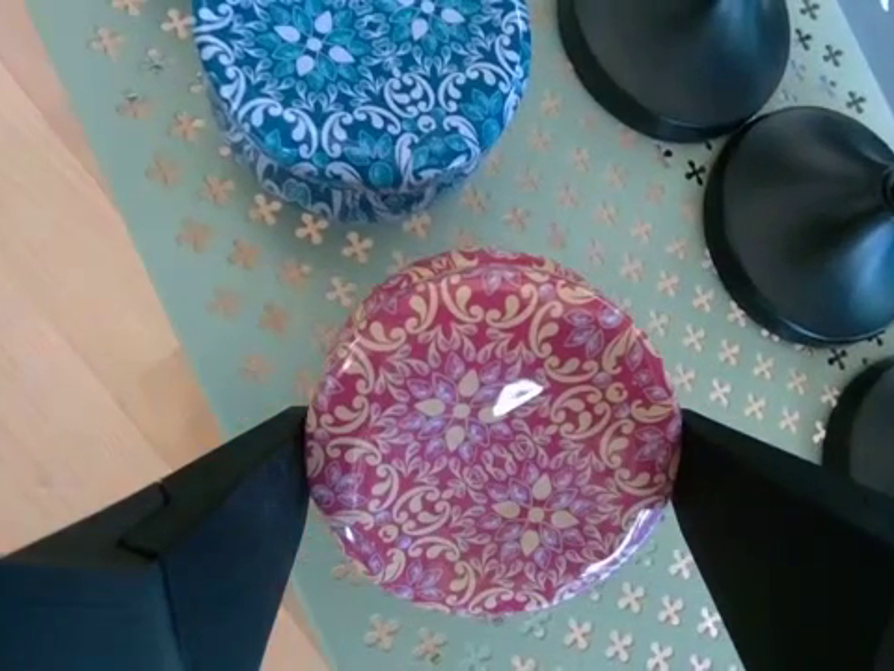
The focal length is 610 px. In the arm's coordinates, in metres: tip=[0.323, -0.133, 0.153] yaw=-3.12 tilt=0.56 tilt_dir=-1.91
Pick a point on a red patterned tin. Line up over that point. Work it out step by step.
Red patterned tin: at (492, 429)
Going straight down, the gripper lands at: (497, 433)
Gap right in the image ≈ -0.006 m
Gap up in the image ≈ 0.001 m
Image right, in the arm's axes = (cos(yaw), sin(yaw)) = (cos(-3.12), sin(-3.12)) = (-1.000, -0.022)
Image up, in the arm's axes = (-sin(yaw), cos(yaw)) = (0.022, -1.000)
Move = gap right × image right + gap up × image up = -0.006 × (-1.000, -0.022) + 0.001 × (0.022, -1.000) = (0.006, -0.001) m
Goal = tip + move = (0.323, -0.133) + (0.006, -0.001) = (0.329, -0.134) m
Length of the move = √(0.006² + (-0.001)²) = 0.006 m
Already lined up (within 0.02 m)? 0.006 < 0.02, so yes
